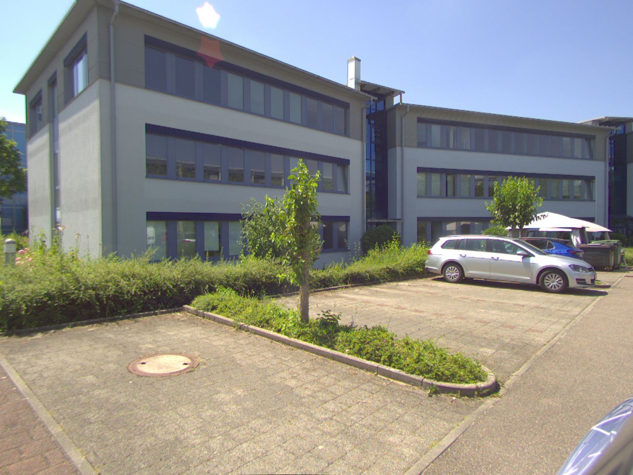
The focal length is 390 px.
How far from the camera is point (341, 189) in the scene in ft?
74.9

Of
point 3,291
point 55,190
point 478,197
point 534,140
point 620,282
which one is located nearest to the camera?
point 3,291

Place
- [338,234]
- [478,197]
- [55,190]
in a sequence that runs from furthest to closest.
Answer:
[478,197] > [338,234] > [55,190]

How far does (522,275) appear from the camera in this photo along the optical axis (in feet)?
37.5

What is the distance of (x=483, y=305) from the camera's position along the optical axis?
8.56 meters

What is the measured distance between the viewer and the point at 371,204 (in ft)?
85.1

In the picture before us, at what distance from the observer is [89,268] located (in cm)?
632

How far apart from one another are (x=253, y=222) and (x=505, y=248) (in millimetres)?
8091

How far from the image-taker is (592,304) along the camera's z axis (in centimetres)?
894

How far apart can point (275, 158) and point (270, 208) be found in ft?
47.9

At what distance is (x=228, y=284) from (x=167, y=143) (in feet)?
31.0

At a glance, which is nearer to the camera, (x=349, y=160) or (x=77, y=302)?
(x=77, y=302)

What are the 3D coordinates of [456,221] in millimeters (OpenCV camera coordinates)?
(9663, -1067, 28032)

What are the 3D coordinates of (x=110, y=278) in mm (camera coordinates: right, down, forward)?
(-3481, 674, 6426)

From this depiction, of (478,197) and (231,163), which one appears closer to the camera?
(231,163)

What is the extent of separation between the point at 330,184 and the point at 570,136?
21761 mm

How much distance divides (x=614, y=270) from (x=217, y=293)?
17525 millimetres

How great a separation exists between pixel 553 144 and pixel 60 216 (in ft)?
110

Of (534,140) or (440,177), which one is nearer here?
(440,177)

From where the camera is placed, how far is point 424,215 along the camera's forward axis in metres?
26.7

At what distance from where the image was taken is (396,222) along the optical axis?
85.8 feet

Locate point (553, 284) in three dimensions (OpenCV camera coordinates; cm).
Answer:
(621, 117, 1081)

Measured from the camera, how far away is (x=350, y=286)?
1062 cm
